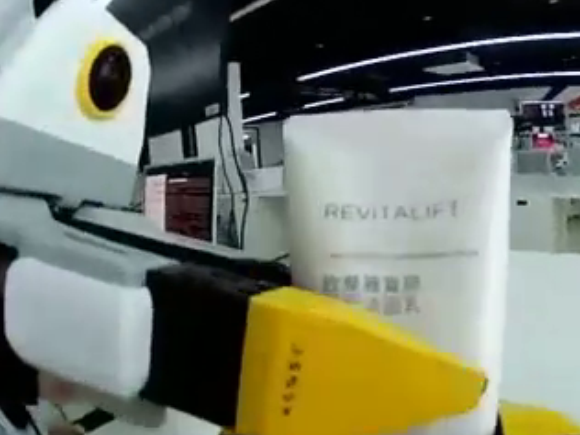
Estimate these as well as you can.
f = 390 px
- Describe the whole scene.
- A gripper with yellow fingers holds a white tube labelled REVITALIFT in an indoor space. Behind it are white surfaces, a dark screen and some blurry items. The ceiling is dark with long bright lights.
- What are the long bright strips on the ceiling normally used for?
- Lighting the room
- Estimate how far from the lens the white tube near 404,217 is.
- approximately 3.3in
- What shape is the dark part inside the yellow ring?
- Round, slightly oval
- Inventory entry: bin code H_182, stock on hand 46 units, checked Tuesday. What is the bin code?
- H_182
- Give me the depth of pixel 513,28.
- approximately 146.8in
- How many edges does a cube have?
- A cube has twelve edges.
